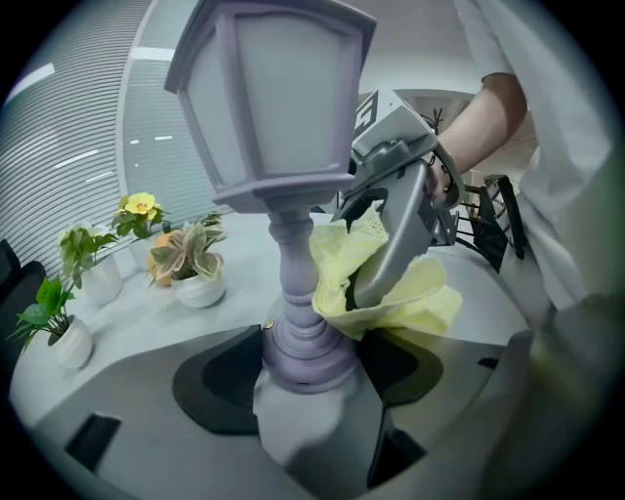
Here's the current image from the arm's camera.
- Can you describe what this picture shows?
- A wide-angle view shows a purple lantern-style lamp on a white table, with a grey gripper device pressing a yellow cloth against it and potted plants off to the left.
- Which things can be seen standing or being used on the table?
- Lantern-style lamp, potted plants, yellow cloth, grey gripper
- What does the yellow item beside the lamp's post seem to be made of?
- Soft fabric
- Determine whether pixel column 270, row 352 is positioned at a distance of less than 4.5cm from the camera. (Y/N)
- N
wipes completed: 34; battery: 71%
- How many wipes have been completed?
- 34 wipes have been completed.
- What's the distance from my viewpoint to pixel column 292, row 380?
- About 6.6cm.
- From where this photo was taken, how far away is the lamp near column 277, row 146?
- Its depth is about 3.8cm.
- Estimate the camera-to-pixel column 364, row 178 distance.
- I'd say 12.5cm.
